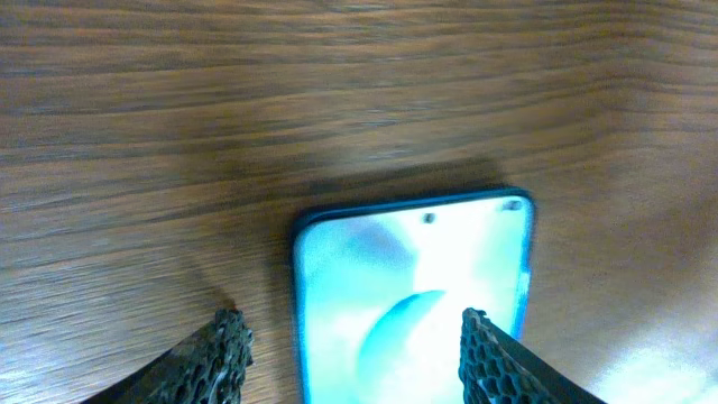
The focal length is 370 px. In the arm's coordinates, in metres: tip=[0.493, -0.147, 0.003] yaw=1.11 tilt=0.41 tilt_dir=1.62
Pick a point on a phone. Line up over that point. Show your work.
Phone: pixel (399, 263)
Going straight down, the gripper lands at: (350, 322)
Offset right in the picture ≈ 0.013 m
Offset up in the picture ≈ 0.016 m
Picture right, in the arm's axes = (cos(yaw), sin(yaw)) = (cos(1.11), sin(1.11)) = (0.445, 0.896)
Picture up, in the arm's axes = (-sin(yaw), cos(yaw)) = (-0.896, 0.445)
Move = offset right × picture right + offset up × picture up = 0.013 × (0.445, 0.896) + 0.016 × (-0.896, 0.445) = (-0.009, 0.019) m
Goal = tip + move = (0.493, -0.147) + (-0.009, 0.019) = (0.484, -0.128) m
Distance to move = √((-0.009)² + 0.019²) = 0.021 m
Lined up already (within 0.02 m)? 0.021 ≥ 0.02, so no
